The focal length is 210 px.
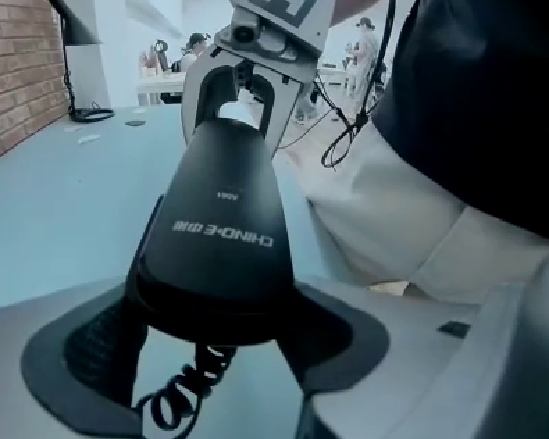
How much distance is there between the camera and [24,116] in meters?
0.305

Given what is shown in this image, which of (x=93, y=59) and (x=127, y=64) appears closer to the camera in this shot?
(x=93, y=59)

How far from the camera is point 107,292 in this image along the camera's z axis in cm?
7.3

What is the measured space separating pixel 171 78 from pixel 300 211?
1.704 m

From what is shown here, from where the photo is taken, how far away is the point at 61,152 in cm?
33.1

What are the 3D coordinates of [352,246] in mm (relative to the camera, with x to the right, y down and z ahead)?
(100, 36, 283)

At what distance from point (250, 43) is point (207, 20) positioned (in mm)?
5682

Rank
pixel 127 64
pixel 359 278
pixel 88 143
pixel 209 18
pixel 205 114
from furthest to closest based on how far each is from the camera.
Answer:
pixel 209 18 > pixel 127 64 > pixel 88 143 > pixel 359 278 > pixel 205 114

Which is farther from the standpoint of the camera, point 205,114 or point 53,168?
point 53,168

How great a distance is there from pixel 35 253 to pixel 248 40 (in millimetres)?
366

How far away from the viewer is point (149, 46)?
158.3cm

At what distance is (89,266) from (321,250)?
0.967 ft

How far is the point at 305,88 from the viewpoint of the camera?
18.1cm

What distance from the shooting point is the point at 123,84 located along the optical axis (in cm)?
71.0

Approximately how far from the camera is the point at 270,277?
9.9cm

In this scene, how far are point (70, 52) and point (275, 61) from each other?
100.2cm

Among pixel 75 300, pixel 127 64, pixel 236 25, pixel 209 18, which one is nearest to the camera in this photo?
pixel 75 300

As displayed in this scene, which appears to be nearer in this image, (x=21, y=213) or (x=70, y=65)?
(x=21, y=213)

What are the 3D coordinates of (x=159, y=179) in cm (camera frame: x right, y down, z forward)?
(-20.5, -6.6, 33.3)

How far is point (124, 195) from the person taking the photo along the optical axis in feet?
0.940

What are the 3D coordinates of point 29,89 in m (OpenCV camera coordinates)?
(-0.797, -0.403, 0.294)

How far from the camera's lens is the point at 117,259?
210mm

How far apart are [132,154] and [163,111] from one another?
362 millimetres
